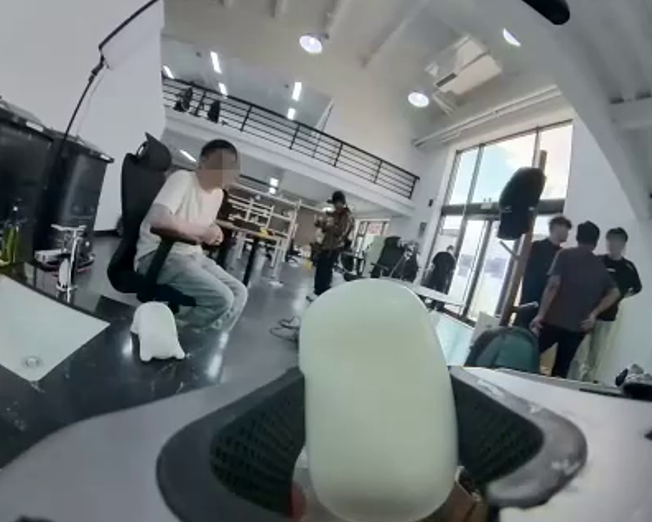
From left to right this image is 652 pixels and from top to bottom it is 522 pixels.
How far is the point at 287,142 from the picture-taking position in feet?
20.211

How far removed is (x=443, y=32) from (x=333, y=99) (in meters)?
3.265

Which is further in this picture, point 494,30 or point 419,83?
point 419,83

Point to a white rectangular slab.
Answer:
[4,320]

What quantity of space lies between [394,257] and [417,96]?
14.708 feet

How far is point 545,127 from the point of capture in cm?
332.4

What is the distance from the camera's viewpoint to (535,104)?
10.839 feet

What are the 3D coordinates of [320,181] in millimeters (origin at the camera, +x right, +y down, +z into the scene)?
(-185, -2092, 6415)

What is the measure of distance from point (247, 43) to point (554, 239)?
7.461m

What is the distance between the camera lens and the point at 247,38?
4855 mm

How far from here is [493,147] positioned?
15.530 ft

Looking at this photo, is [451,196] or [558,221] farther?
[451,196]

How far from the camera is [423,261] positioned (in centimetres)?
632.7

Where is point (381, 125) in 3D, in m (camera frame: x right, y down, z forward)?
(1.496, -3.918, 6.450)

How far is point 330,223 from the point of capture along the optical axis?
11.446 feet

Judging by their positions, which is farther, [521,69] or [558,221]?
[521,69]

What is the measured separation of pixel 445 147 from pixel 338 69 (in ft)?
12.091

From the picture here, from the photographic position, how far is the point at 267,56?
5.214 m
